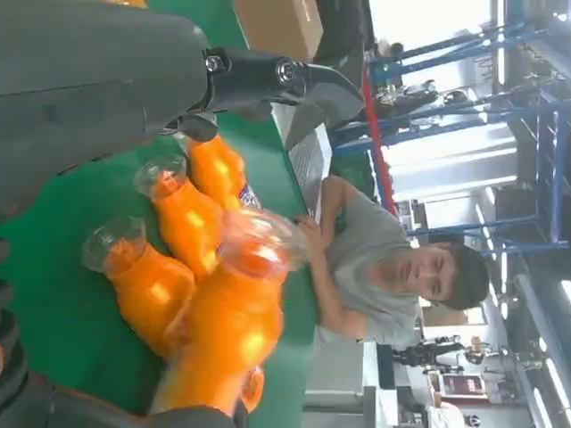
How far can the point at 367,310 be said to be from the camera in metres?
1.041

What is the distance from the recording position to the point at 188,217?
0.406 meters

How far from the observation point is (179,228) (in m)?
0.405

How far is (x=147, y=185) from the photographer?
0.394 meters

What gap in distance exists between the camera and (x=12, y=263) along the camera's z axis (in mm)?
261

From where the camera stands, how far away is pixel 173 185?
0.398 metres

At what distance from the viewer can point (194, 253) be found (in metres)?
0.415

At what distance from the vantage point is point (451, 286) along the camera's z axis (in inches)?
35.99
